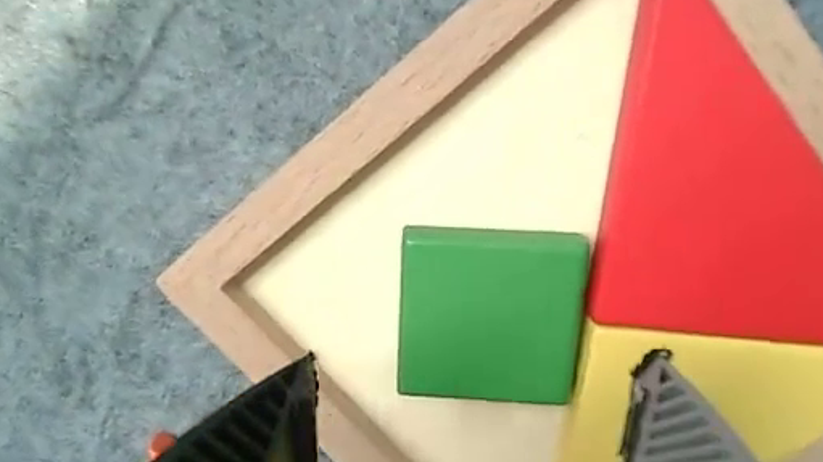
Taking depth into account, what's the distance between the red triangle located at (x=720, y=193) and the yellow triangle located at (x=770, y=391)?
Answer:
4.3 centimetres.
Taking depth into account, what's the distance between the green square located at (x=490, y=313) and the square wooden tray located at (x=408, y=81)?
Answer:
4.7 centimetres.
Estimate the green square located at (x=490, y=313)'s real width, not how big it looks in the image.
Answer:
3.6 centimetres.
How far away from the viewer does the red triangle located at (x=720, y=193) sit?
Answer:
13.2 centimetres.
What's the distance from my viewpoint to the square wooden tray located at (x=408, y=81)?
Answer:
13.0 centimetres.
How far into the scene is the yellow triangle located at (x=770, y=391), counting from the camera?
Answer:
14.5 centimetres.
